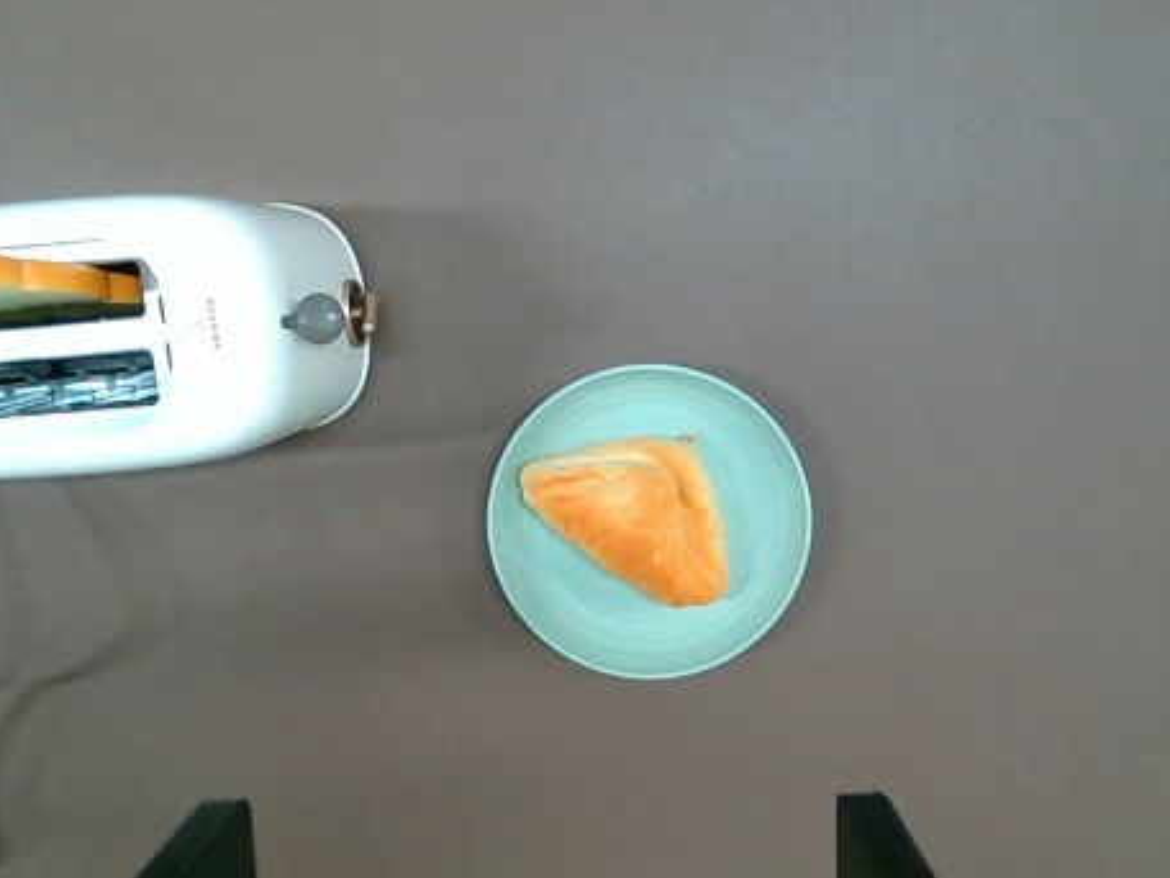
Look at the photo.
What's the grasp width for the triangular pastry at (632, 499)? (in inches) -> 3.7 inches
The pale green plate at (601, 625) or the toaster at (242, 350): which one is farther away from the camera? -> the pale green plate
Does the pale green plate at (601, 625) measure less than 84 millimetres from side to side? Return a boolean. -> false
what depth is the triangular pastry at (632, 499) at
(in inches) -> 23.0 inches
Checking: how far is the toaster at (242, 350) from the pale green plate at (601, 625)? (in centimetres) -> 28.7 centimetres
